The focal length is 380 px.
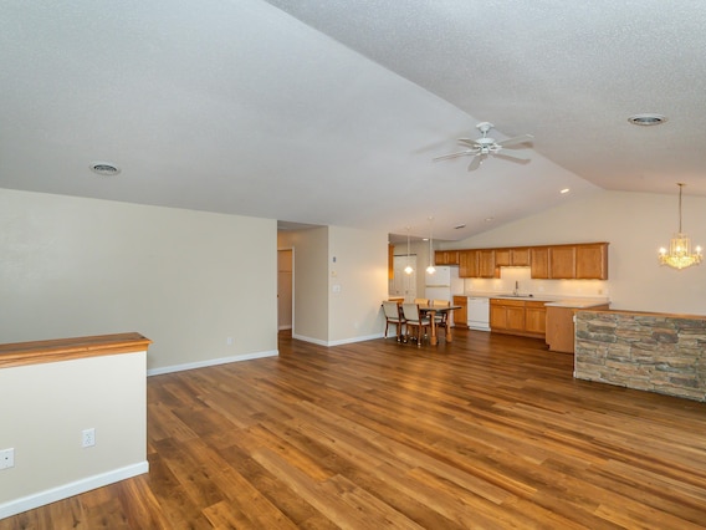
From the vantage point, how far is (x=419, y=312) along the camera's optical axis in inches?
306

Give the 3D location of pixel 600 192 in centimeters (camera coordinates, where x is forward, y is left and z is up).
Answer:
(802, -523, 153)

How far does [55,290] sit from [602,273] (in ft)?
30.5

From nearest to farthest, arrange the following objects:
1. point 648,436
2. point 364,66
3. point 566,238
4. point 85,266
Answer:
point 364,66 → point 648,436 → point 85,266 → point 566,238

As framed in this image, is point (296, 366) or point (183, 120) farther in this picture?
point (296, 366)

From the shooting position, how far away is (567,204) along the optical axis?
8563mm

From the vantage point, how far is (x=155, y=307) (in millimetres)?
5469

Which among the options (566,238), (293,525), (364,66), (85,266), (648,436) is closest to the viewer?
(293,525)

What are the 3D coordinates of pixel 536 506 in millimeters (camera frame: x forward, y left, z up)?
(2429, -1168, -1540)

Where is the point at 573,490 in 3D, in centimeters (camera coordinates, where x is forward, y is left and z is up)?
(261, -151, -154)

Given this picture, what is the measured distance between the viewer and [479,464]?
2958 millimetres

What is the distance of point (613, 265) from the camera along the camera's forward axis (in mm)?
7894

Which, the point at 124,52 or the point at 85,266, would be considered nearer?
the point at 124,52

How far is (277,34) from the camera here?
2.41 m

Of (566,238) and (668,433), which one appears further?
(566,238)

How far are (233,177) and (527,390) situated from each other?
14.9 feet

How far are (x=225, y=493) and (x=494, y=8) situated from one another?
10.7 feet

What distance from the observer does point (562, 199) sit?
8.24 metres

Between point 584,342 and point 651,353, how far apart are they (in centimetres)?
75

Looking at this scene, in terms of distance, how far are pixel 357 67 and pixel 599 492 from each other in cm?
345

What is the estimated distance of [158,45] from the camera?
7.89 ft

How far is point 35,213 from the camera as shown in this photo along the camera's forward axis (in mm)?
4544

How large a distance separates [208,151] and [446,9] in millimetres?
2873
